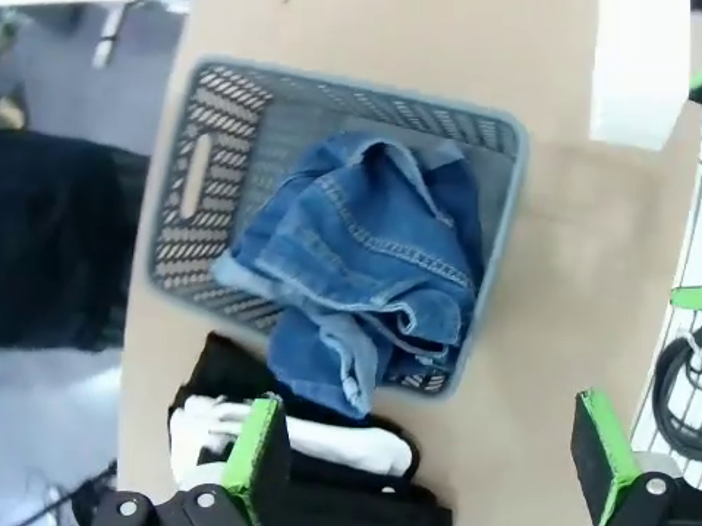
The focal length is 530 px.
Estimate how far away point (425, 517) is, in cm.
45.8
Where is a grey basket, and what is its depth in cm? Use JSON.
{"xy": [251, 117], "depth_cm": 53.4}
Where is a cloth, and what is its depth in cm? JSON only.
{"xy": [365, 242], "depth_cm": 42.8}
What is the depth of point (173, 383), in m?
0.586
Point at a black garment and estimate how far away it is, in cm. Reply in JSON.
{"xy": [43, 226], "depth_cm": 56.6}
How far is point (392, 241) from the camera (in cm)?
42.0
